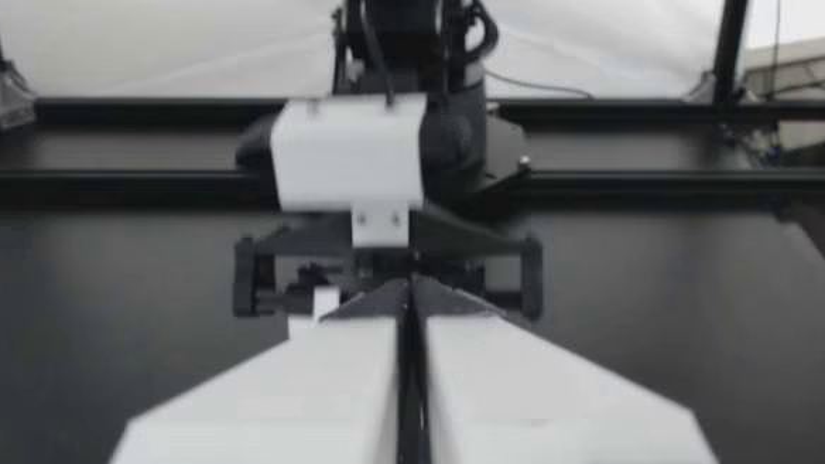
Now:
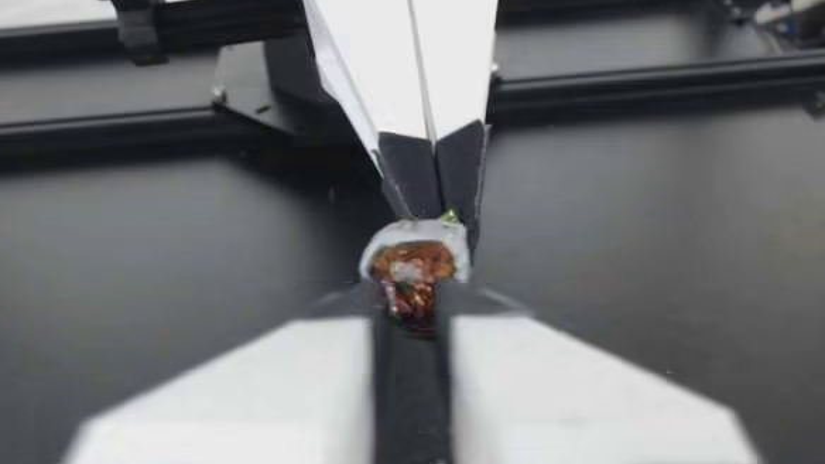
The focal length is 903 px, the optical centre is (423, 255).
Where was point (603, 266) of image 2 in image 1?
[600, 315]
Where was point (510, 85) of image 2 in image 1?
[538, 175]
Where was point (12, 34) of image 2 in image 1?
[138, 105]
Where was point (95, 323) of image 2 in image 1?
[207, 323]
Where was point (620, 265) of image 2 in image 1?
[613, 315]
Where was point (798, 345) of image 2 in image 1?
[743, 382]
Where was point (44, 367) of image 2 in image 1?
[169, 350]
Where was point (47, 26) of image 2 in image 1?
[166, 100]
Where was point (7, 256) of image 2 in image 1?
[138, 271]
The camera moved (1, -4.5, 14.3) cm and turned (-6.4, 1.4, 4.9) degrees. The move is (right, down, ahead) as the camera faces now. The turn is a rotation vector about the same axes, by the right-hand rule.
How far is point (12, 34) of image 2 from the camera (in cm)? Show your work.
In image 1: (138, 105)
Lens distortion: small
Without the rotation = (138, 105) rotated by (6.4, -1.4, -4.9) degrees = (90, 24)
Parallax in x = 90 - 12 = 78 px
Pixels from centre = 90 - 423 = -333 px
Depth = (focal length * move right - pixels from centre * move ahead) / parallax = (903 * 1 - (-333) * 14.3) / 78 = (903 - (-4761.9)) / 78 = 5664.9 / 78 = 72.6 cm
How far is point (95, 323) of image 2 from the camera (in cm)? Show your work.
In image 1: (207, 323)
Lens distortion: small
Without the rotation = (207, 323) rotated by (6.4, -1.4, -4.9) degrees = (187, 241)
Parallax in x = 187 - 95 = 92 px
Pixels from centre = 187 - 423 = -236 px
Depth = (focal length * move right - pixels from centre * move ahead) / parallax = (903 * 1 - (-236) * 14.3) / 92 = (903 - (-3374.8)) / 92 = 4277.8 / 92 = 46.5 cm
